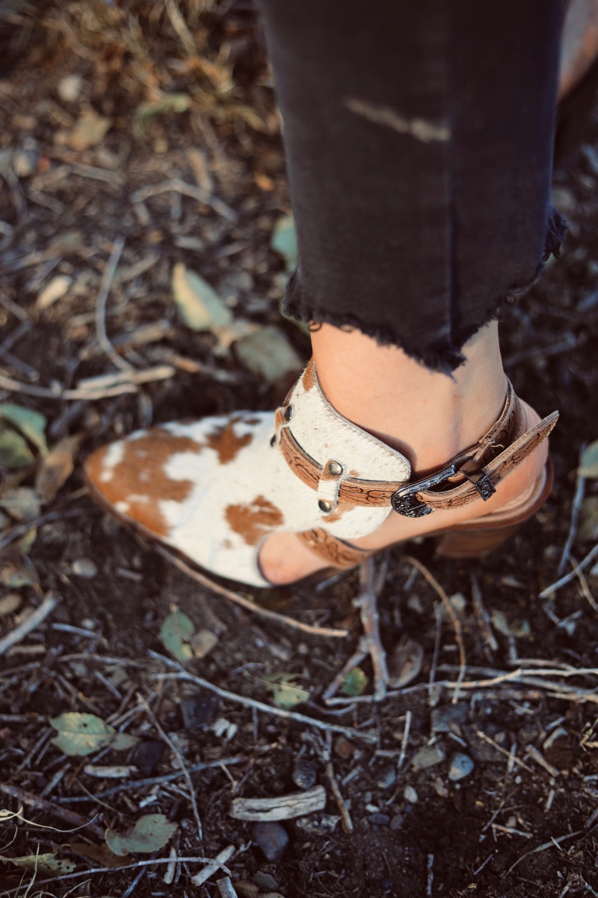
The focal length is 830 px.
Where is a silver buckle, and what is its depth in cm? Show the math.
Location: (409, 490)
Opposite edges: (395, 511), (453, 466)
Apparent span = √((453 − 395)² + (511 − 466)²) = 73 px
True span ≈ 3.7 cm
Depth = focal length × true span ÷ apparent span = 830 × 3.7 ÷ 73 = 42.1 cm
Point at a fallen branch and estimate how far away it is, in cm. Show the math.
Location: (257, 704)
Opposite edges: (150, 652), (374, 742)
Apparent span = √((374 − 150)² + (742 − 652)²) = 241 px
True span ≈ 14.4 cm
Depth = focal length × true span ÷ apparent span = 830 × 14.4 ÷ 241 = 49.6 cm
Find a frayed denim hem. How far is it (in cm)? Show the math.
Location: (420, 352)
Opposite edges: (288, 317), (557, 258)
Apparent span = √((557 − 288)² + (317 − 258)²) = 275 px
True span ≈ 11.5 cm
Depth = focal length × true span ÷ apparent span = 830 × 11.5 ÷ 275 = 34.7 cm
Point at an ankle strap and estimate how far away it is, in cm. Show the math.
Location: (418, 492)
Opposite edges: (286, 460), (523, 460)
Apparent span = 523 − 286 = 237 px
True span ≈ 11.8 cm
Depth = focal length × true span ÷ apparent span = 830 × 11.8 ÷ 237 = 41.3 cm
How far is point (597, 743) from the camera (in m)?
0.463
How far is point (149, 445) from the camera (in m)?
0.546
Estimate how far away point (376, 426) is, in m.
0.395
